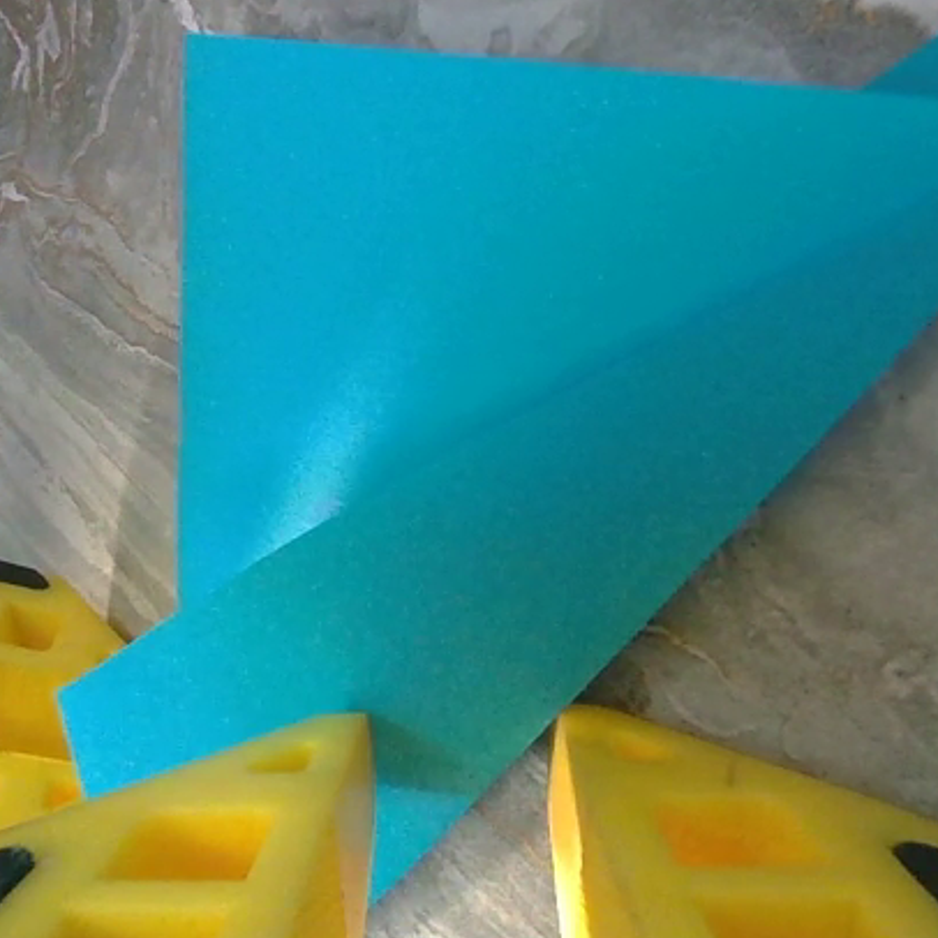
Q1. How do I reposition the tool tip sideways and up or down so it's aimed at the paper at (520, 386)?
A1. right by 0.5 cm, then up by 3.7 cm

Q2. How far is it, along the gripper's heading, from the fingertips to the paper?
A2. 1.0 cm

